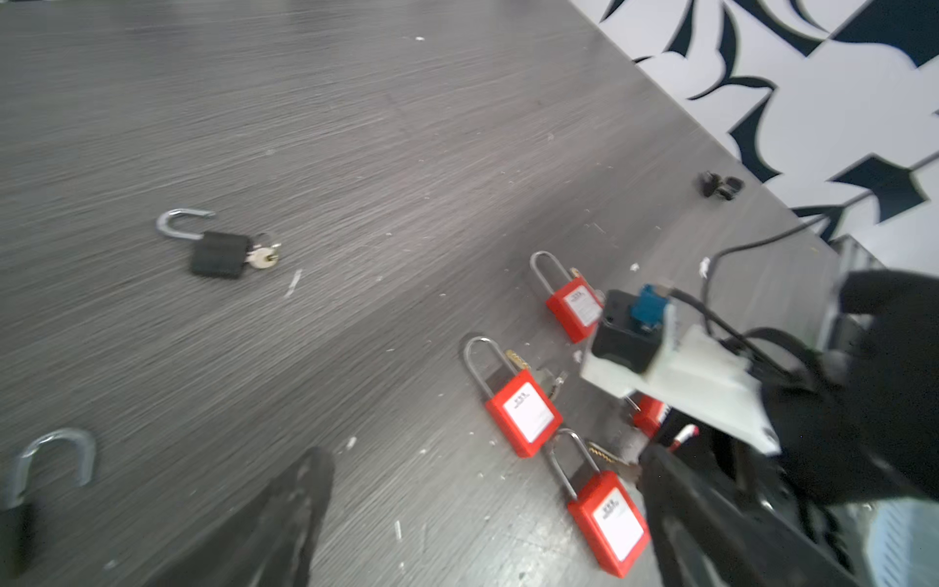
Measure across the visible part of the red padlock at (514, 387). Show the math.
Physical span ≈ 4.2 cm
Opposite edges: (486, 408), (532, 375)
Apparent span = sqrt((532 - 486)^2 + (408 - 375)^2) = 57 px
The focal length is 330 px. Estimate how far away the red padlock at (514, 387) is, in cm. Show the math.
Depth = focal length * physical span / apparent span = 330 * 4.2 / 57 = 24.3 cm
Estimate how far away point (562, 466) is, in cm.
25.0
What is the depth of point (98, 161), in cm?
24.3
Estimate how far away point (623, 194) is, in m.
0.426
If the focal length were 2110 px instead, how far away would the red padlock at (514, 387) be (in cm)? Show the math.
Depth = focal length * physical span / apparent span = 2110 * 4.2 / 57 = 155.5 cm
